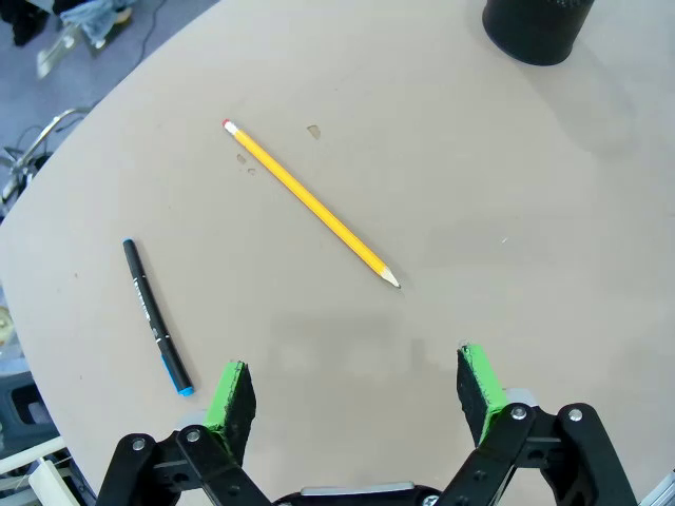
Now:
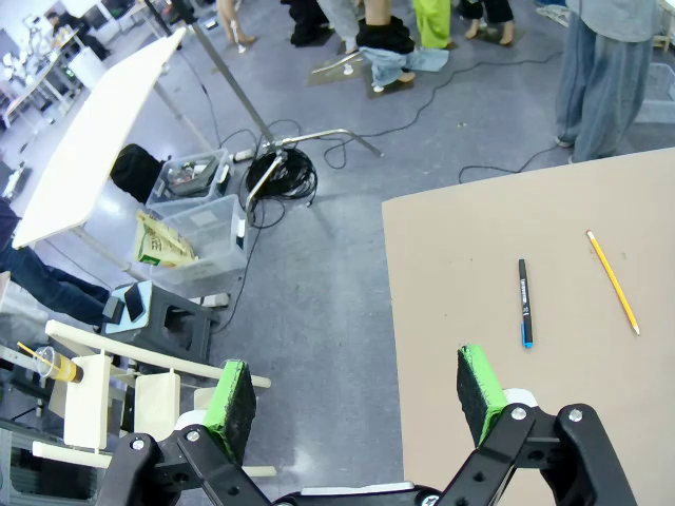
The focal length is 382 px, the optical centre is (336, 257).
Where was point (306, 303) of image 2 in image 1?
hidden
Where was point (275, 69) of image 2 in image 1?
hidden
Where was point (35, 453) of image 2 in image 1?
out of view
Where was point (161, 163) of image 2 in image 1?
hidden
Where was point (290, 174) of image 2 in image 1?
hidden
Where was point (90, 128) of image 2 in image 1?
out of view
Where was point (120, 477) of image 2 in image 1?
on the gripper
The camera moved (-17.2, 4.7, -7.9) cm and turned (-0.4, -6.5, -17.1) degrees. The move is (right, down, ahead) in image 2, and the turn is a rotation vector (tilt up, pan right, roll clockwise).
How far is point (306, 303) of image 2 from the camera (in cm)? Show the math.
In image 1: hidden, so can't triangulate
Depth ~ 163.1 cm
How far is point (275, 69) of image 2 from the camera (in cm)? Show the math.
In image 1: hidden, so can't triangulate
Depth ~ 269.3 cm
